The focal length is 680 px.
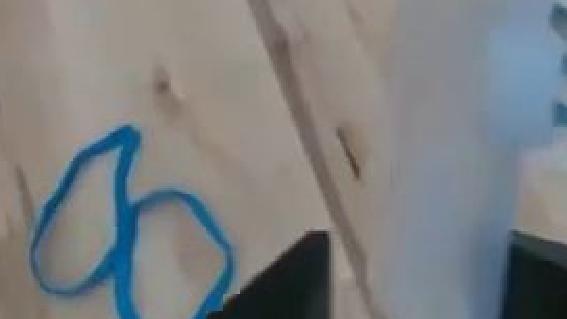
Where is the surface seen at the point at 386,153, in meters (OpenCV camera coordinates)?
(0.046, -0.003, 0.298)

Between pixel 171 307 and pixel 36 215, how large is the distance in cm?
7.1

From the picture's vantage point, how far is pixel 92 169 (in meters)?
0.299

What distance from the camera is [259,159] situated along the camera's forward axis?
0.298 meters

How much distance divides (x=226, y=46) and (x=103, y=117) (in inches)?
2.53

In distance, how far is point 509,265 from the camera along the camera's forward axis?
91 millimetres

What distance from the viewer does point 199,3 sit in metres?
0.329

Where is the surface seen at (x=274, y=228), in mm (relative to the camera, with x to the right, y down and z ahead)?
(-3, 29, 287)

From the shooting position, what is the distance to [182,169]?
298mm

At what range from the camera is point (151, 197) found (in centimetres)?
29.3

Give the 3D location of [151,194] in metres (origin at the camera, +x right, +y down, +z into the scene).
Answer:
(-0.055, 0.015, 0.294)

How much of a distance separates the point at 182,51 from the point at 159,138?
4.5 cm

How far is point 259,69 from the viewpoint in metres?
0.314

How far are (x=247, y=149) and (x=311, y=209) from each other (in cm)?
4.0

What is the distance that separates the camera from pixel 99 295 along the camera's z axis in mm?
280

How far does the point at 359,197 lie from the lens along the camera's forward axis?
0.954 ft
